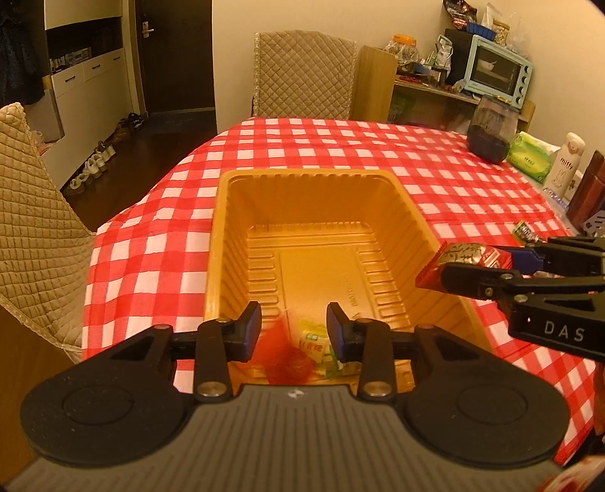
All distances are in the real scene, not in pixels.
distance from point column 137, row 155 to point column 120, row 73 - 41 inches.
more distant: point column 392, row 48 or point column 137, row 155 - Point column 137, row 155.
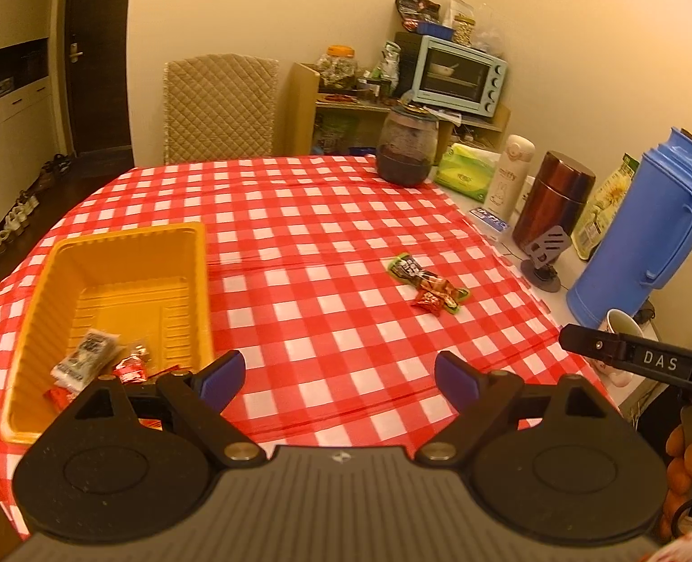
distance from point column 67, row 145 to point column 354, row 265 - 131 inches.
